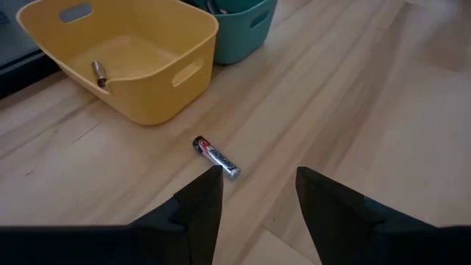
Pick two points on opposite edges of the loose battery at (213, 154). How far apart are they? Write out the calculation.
Physical size ≈ 4.5 cm
Endpoints: (194, 139), (238, 175)
Apparent size = √((238 - 194)² + (175 - 139)²) = 57 px
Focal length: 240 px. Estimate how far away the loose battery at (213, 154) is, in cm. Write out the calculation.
Depth = focal length × physical size / apparent size = 240 × 4.5 / 57 = 18.9 cm
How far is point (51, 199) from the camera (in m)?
0.161
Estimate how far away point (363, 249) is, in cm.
6.0
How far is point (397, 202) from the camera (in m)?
0.168
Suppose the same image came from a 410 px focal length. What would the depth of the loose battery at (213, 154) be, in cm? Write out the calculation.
Depth = focal length × physical size / apparent size = 410 × 4.5 / 57 = 32.4 cm
